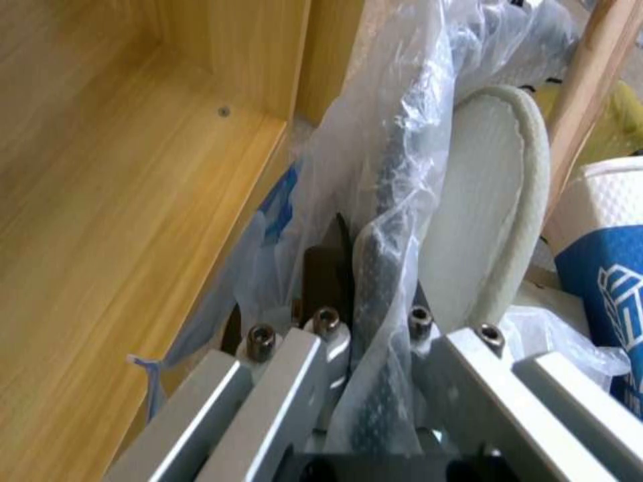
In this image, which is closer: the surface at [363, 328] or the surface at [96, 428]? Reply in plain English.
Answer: The surface at [363, 328] sits closer.
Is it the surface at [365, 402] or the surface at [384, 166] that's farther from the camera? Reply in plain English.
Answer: The more distant is the surface at [384, 166].
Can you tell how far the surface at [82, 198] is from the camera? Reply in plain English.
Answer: Roughly 31.2cm from the viewpoint.
